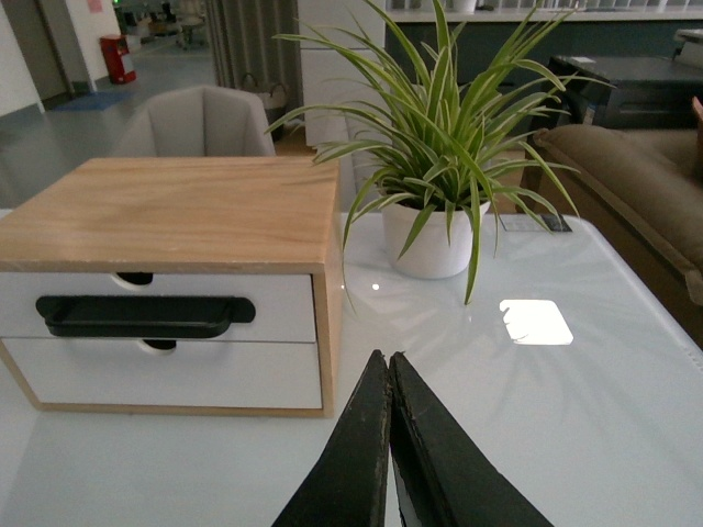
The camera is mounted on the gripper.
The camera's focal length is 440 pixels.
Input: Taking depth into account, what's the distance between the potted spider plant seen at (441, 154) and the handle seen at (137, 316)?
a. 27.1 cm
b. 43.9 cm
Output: b
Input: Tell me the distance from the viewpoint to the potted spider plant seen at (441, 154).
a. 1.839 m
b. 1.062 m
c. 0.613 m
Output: c
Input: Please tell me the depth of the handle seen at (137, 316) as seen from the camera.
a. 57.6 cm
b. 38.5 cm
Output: b
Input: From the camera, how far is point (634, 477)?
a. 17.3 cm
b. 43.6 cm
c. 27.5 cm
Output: b
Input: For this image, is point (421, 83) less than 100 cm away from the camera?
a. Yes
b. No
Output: a
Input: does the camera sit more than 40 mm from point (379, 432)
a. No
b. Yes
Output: b
